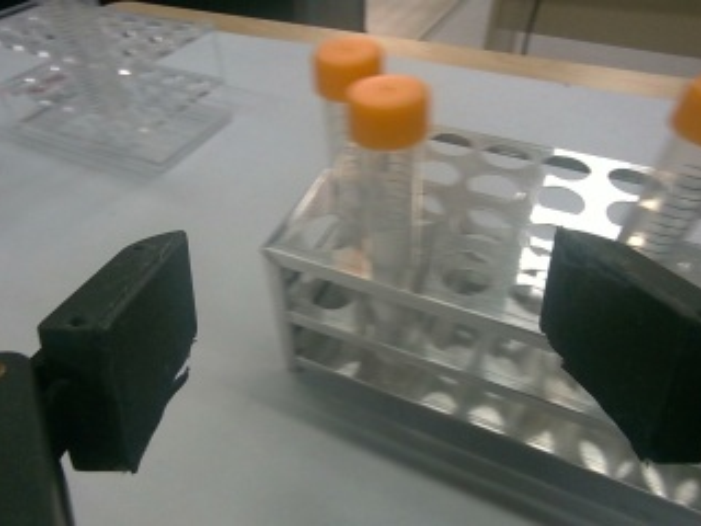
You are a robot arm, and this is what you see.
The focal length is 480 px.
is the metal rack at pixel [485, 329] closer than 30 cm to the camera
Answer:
Yes
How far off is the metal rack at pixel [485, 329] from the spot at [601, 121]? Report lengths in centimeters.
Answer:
distance from the spot at [601, 121] to the metal rack at pixel [485, 329] is roughly 29.2 cm
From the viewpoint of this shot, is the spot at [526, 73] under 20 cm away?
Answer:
No
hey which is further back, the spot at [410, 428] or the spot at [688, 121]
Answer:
Between the spot at [410, 428] and the spot at [688, 121], the greater distance from the camera belongs to the spot at [410, 428].
